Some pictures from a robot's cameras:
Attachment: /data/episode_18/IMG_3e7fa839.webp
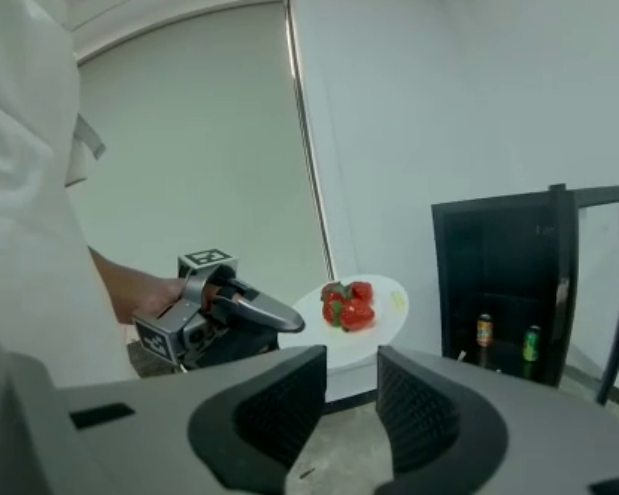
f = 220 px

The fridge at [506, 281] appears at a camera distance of 64.3 centimeters.
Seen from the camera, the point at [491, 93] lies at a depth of 81.5 centimeters.
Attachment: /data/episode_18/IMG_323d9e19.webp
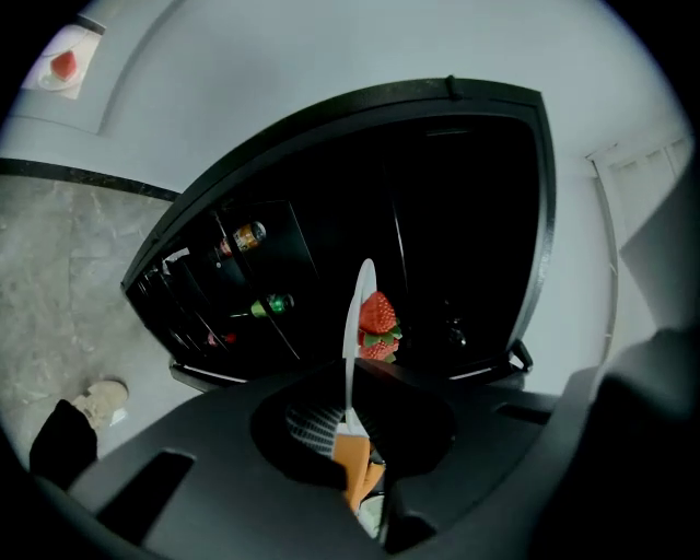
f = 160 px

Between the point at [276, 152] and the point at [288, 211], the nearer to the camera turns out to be the point at [276, 152].
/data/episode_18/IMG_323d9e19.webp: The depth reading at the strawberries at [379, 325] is 13.2 centimeters.
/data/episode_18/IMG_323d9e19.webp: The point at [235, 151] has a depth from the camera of 10.8 centimeters.
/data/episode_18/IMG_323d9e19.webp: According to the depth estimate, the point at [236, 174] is 12.2 centimeters from the camera.
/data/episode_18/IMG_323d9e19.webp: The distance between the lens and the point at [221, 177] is 12.1 centimeters.
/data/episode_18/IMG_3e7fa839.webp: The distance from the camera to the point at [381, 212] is 100.7 centimeters.
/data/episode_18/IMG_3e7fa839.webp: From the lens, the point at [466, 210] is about 53.7 centimeters away.
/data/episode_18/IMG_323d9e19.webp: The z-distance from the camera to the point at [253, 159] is 11.4 centimeters.
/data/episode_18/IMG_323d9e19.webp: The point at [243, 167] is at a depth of 11.9 centimeters.
